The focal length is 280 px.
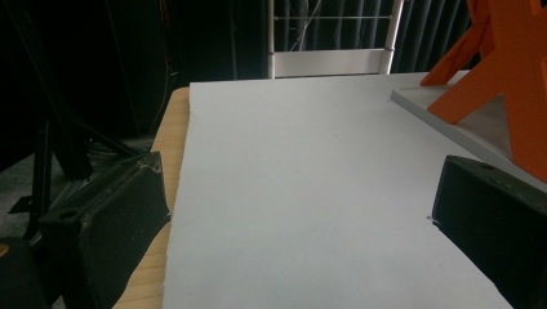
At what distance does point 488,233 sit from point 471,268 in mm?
98

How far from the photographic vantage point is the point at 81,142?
1346 millimetres

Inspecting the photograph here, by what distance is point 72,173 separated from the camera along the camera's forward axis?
51.82 inches

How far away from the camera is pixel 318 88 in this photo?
406 millimetres

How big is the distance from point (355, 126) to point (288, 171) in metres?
0.113

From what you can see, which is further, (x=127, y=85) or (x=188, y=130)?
(x=127, y=85)

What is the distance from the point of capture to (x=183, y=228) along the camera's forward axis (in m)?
0.175

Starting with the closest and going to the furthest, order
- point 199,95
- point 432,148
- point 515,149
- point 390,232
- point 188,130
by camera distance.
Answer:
1. point 390,232
2. point 515,149
3. point 432,148
4. point 188,130
5. point 199,95

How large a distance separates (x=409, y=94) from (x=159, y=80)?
1.366 m

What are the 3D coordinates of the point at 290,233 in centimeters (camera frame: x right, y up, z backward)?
(1.1, -4.9, -17.1)

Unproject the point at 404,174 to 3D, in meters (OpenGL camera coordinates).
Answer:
(0.106, -0.016, -0.224)

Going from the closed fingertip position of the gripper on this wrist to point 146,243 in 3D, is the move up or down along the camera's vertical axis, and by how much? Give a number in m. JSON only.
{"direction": "down", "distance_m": 0.019}

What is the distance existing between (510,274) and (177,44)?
1777 mm

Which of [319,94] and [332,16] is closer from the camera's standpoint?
[319,94]

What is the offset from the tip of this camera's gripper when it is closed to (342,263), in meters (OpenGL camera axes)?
(0.028, -0.053, -0.040)

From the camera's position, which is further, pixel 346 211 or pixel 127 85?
pixel 127 85

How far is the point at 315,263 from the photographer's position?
15.3cm

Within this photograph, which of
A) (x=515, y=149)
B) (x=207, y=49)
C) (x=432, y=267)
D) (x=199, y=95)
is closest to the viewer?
(x=432, y=267)

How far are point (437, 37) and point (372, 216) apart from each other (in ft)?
8.297

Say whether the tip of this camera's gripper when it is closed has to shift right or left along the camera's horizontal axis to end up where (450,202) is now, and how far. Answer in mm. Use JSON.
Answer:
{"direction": "right", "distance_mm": 46}

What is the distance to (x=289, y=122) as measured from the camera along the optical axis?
0.306m

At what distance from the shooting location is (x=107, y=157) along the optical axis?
1.476 meters

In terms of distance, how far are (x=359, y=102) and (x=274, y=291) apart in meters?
0.282

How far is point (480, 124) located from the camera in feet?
0.899

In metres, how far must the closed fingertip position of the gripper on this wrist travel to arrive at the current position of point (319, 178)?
0.111

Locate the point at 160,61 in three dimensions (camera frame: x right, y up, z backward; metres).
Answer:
(-0.566, 0.472, -1.409)

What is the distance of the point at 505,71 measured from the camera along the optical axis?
215 mm
